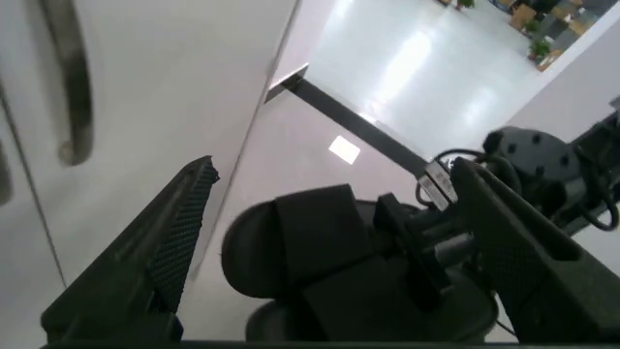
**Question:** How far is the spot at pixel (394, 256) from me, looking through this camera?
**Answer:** Approx. 290 mm.

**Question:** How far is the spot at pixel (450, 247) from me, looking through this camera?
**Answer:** Approx. 272 mm.

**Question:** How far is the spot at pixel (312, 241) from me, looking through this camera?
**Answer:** Approx. 273 mm.

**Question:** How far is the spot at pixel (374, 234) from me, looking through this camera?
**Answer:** Approx. 304 mm.

